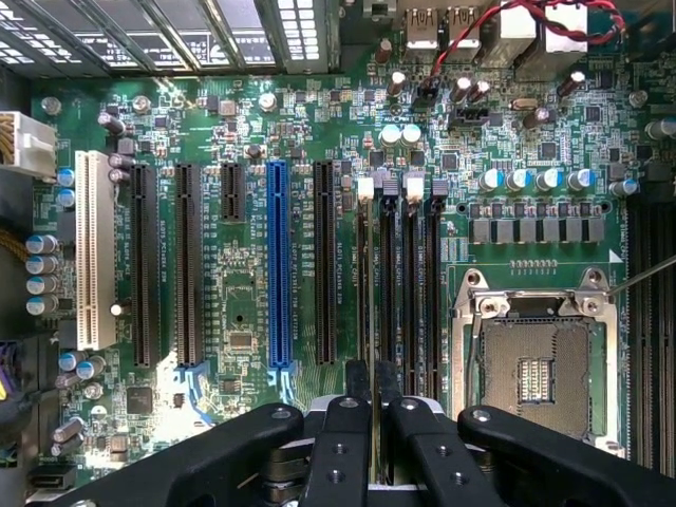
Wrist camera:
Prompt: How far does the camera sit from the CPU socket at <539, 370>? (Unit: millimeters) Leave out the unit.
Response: 190

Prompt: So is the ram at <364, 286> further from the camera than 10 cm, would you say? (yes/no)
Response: Yes.

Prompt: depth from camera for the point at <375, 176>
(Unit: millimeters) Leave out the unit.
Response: 188

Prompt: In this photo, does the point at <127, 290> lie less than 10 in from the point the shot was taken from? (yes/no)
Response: Yes.

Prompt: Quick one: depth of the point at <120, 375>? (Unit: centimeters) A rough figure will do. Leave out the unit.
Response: 19

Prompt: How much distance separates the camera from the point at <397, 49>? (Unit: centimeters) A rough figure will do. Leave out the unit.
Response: 19

